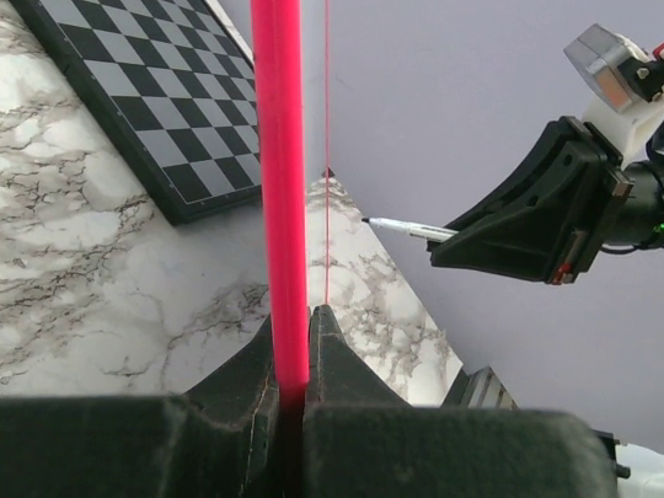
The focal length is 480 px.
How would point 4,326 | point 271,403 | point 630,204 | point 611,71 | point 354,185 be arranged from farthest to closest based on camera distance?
point 354,185, point 630,204, point 611,71, point 4,326, point 271,403

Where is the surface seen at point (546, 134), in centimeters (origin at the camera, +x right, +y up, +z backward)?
(14.4, 7.7, -32.6)

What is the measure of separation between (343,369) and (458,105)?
2.112 ft

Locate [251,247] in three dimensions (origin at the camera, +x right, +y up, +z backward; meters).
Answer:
(-0.075, 0.001, -0.445)

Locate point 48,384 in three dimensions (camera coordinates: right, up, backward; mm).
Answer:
(-145, -69, -240)

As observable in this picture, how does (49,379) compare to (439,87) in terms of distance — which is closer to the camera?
(49,379)

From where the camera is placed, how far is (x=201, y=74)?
0.513 meters

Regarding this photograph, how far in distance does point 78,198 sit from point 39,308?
0.092 meters

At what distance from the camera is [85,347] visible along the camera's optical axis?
266 millimetres

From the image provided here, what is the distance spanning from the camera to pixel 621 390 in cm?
64.7

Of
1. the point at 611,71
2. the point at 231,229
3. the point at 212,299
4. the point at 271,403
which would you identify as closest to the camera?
the point at 271,403

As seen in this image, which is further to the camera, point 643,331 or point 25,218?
point 643,331

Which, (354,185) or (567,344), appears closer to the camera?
(567,344)

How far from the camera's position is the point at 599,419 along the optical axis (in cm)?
66.4

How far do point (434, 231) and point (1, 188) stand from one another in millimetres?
279

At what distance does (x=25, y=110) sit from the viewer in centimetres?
32.9

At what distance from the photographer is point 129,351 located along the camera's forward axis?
0.286 m

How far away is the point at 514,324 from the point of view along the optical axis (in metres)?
0.691

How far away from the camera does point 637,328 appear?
62.9 centimetres

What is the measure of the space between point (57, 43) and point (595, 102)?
392 millimetres

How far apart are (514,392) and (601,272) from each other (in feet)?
0.698

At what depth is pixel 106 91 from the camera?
37.6cm

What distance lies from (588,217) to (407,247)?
41.8 cm
